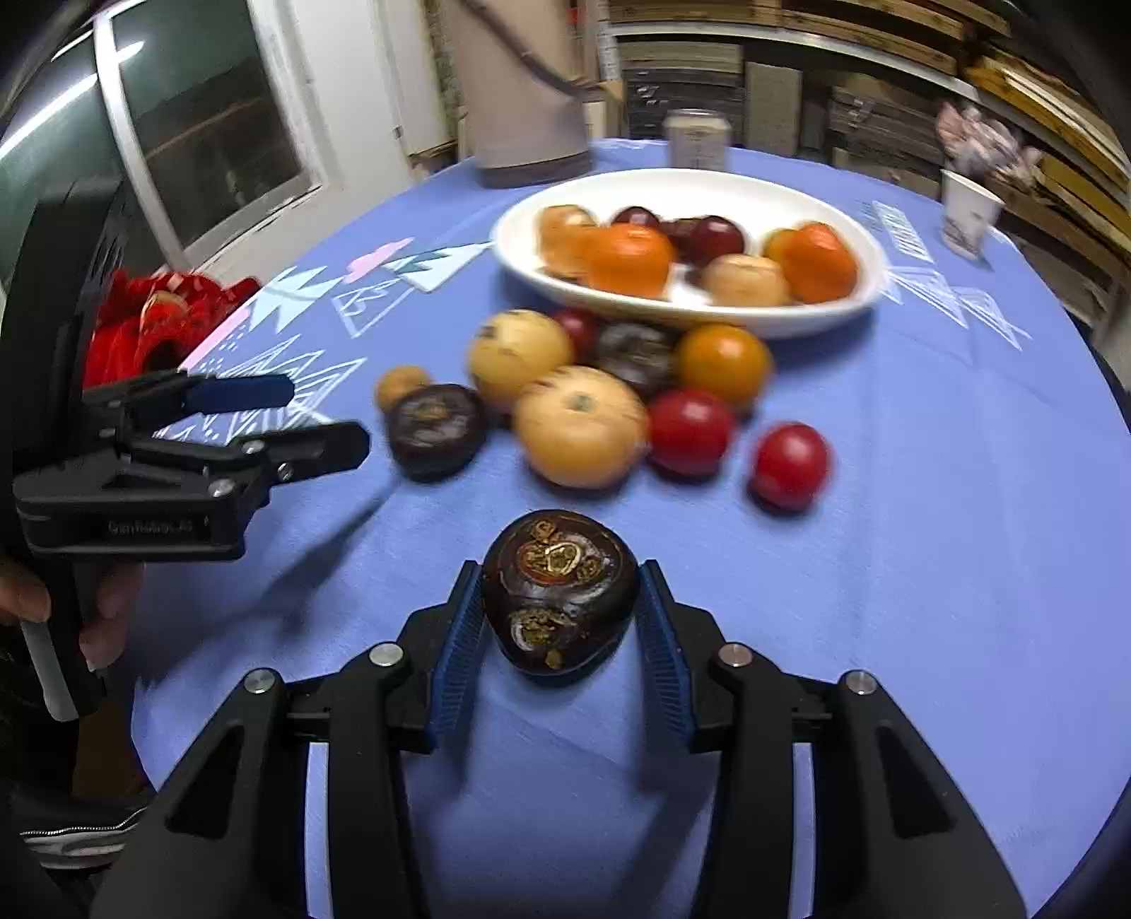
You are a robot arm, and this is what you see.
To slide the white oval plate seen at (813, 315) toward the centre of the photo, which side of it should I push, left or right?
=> Right
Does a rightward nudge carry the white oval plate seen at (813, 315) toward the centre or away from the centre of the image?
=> Away from the centre
